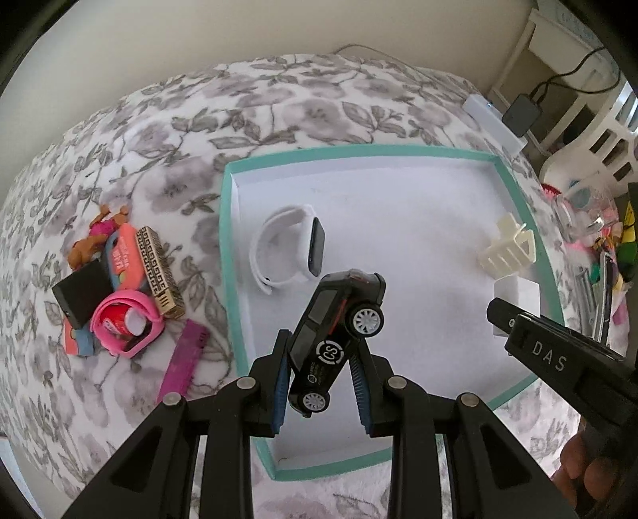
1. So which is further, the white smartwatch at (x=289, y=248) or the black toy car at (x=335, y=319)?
the white smartwatch
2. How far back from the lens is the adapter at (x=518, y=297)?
134 millimetres
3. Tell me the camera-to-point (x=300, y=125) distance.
232 millimetres
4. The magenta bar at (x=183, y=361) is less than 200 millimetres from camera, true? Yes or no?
yes
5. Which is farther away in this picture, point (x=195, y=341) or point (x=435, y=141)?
point (x=435, y=141)
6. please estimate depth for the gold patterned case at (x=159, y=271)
160 millimetres
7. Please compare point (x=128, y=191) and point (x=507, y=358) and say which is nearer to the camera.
point (x=507, y=358)
